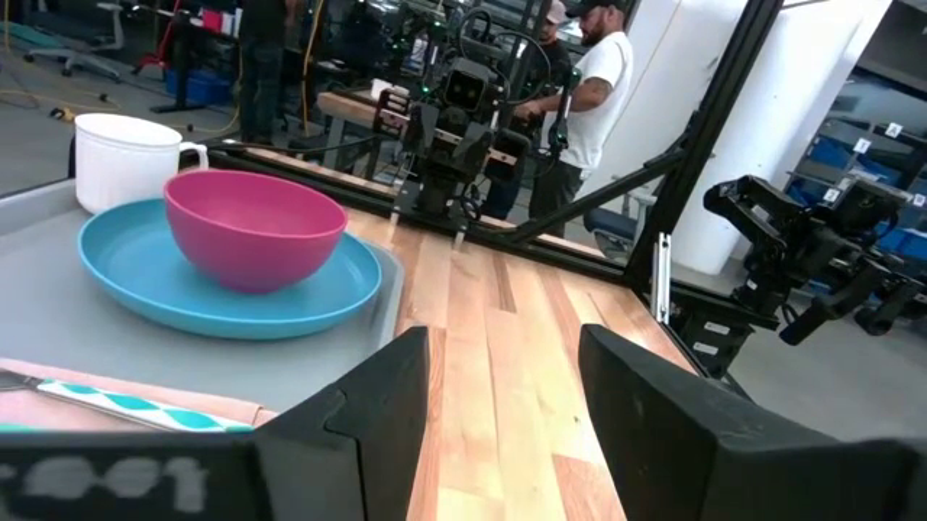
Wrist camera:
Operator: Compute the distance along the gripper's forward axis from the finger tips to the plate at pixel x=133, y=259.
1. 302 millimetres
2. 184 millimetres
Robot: 1
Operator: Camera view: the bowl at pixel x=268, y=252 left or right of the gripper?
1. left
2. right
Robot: 1
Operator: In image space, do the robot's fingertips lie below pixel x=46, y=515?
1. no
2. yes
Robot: 1
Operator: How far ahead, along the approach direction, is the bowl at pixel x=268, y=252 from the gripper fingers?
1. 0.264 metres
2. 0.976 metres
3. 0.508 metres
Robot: 1
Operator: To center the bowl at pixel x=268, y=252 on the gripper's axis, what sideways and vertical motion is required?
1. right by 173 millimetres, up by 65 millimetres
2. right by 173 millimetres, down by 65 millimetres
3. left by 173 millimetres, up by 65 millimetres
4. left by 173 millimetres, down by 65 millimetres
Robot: 4
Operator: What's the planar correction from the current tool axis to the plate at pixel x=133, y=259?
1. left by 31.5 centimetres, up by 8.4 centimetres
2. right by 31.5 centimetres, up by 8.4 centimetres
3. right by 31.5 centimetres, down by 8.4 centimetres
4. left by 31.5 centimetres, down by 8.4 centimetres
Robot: 4
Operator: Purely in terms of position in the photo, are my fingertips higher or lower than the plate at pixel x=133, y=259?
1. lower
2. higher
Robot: 1
